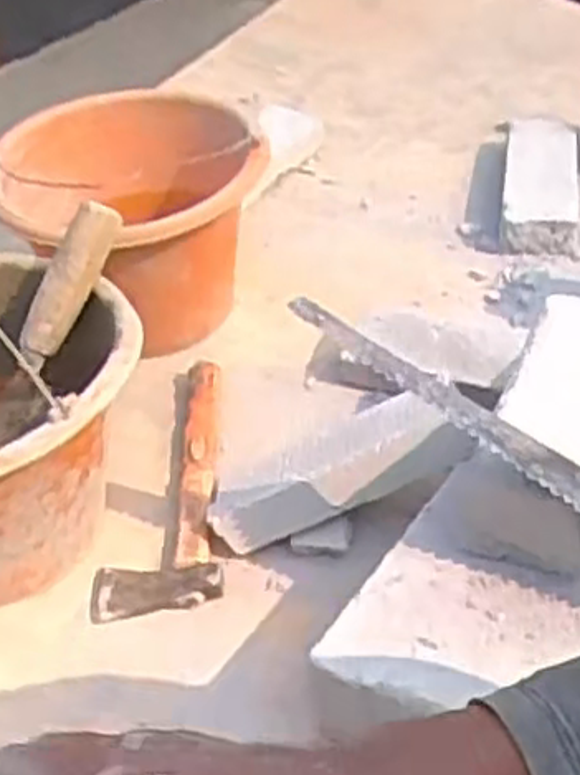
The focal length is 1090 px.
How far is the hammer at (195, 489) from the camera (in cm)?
85.9
